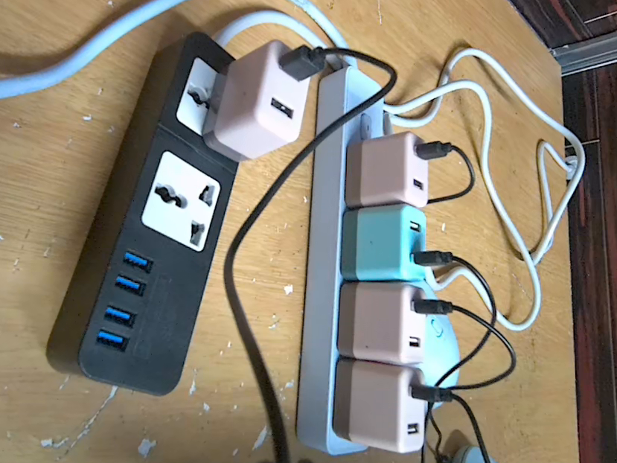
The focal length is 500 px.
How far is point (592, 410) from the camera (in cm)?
68.3
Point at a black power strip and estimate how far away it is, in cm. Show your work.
Position in the image: (125, 322)
Endpoints: (107, 382), (208, 37)
Size in the image = sqrt((208 - 107)**2 + (382 - 37)**2) = 359 px
Real size ~ 15.5 cm
Distance = focal length * real size / size in the image = 500 * 15.5 / 359 = 21.6 cm
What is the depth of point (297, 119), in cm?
22.0
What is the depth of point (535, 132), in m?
0.66
